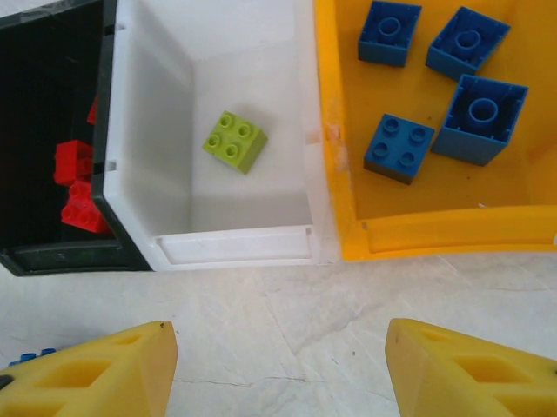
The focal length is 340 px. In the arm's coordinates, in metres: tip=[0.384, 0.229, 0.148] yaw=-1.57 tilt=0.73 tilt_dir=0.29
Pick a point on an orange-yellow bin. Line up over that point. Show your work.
Orange-yellow bin: pixel (465, 216)
Going straight down, the gripper lands at: (332, 311)
Gap right in the picture ≈ 0.071 m
Gap up in the picture ≈ 0.046 m
Picture right, in the arm's axes = (cos(yaw), sin(yaw)) = (cos(-1.57), sin(-1.57)) = (0.001, -1.000)
Picture up, in the arm's axes = (-sin(yaw), cos(yaw)) = (1.000, 0.001)
Move = gap right * picture right + gap up * picture up = 0.071 * (0.001, -1.000) + 0.046 * (1.000, 0.001) = (0.046, -0.071) m
New position = tip + move = (0.384, 0.229) + (0.046, -0.071) = (0.430, 0.158) m
Length of the move = sqrt(0.046^2 + (-0.071)^2) = 0.085 m
Lined up to begin with (within 0.02 m)? 0.085 >= 0.02, so no
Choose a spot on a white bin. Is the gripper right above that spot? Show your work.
White bin: pixel (194, 60)
Going straight down, the gripper lands at: (332, 311)
Gap right in the picture ≈ -0.100 m
Gap up in the picture ≈ 0.195 m
Picture right, in the arm's axes = (cos(yaw), sin(yaw)) = (cos(-1.57), sin(-1.57)) = (0.001, -1.000)
Picture up, in the arm's axes = (-sin(yaw), cos(yaw)) = (1.000, 0.001)
Move = gap right * picture right + gap up * picture up = -0.100 * (0.001, -1.000) + 0.195 * (1.000, 0.001) = (0.195, 0.100) m
New position = tip + move = (0.384, 0.229) + (0.195, 0.100) = (0.579, 0.329) m
Length of the move = sqrt(0.195^2 + 0.100^2) = 0.219 m
Lined up (within 0.02 m)? 0.219 >= 0.02, so no
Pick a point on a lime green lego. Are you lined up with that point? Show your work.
Lime green lego: pixel (237, 141)
Going straight down, the gripper lands at: (332, 311)
Gap right in the picture ≈ -0.057 m
Gap up in the picture ≈ 0.113 m
Picture right, in the arm's axes = (cos(yaw), sin(yaw)) = (cos(-1.57), sin(-1.57)) = (0.001, -1.000)
Picture up, in the arm's axes = (-sin(yaw), cos(yaw)) = (1.000, 0.001)
Move = gap right * picture right + gap up * picture up = -0.057 * (0.001, -1.000) + 0.113 * (1.000, 0.001) = (0.113, 0.057) m
New position = tip + move = (0.384, 0.229) + (0.113, 0.057) = (0.497, 0.286) m
Length of the move = sqrt(0.113^2 + 0.057^2) = 0.127 m
Lined up (within 0.02 m)? 0.127 >= 0.02, so no
